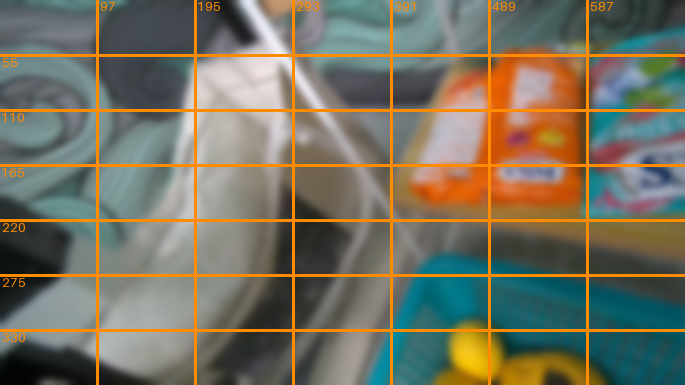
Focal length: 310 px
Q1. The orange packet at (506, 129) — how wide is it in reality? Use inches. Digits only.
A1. 4.8

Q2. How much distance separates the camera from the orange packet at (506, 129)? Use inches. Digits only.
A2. 9.5

